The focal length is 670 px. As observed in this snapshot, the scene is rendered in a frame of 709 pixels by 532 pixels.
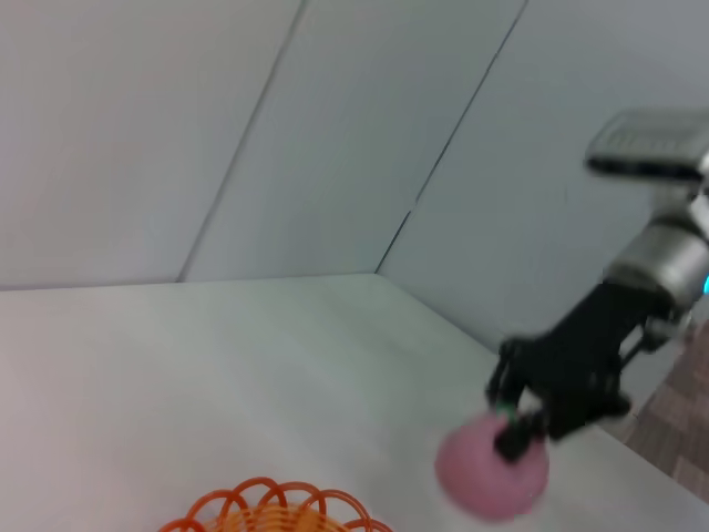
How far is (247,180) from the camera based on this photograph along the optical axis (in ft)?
2.007

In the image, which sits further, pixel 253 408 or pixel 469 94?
pixel 469 94

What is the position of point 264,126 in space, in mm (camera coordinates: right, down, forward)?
(-72, -124, 590)

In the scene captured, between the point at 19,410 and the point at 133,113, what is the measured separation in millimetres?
215

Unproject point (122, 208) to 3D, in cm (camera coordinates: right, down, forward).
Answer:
(-17.1, -4.6, 51.6)

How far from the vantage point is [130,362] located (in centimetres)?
46.5

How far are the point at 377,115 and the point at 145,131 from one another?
0.294 meters

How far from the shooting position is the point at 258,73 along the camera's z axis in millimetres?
550

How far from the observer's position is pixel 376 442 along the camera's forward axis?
0.528m

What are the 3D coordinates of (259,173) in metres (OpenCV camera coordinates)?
(-0.080, -0.088, 0.619)

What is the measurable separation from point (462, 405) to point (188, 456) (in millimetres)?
338

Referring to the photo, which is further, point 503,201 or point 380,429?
point 503,201

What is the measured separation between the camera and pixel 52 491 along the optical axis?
33.7 cm

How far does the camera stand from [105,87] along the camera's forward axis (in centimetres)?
44.8

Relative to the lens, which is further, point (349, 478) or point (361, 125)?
point (361, 125)

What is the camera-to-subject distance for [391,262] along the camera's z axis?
93.1 centimetres

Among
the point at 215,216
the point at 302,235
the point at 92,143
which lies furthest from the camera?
the point at 302,235

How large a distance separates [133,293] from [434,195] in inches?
18.27

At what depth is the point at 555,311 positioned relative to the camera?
2.731 feet

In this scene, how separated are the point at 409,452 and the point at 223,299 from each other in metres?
0.219

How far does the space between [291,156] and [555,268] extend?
37.5 cm

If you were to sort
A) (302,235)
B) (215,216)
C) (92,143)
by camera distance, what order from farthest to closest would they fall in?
(302,235) → (215,216) → (92,143)

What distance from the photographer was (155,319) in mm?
534
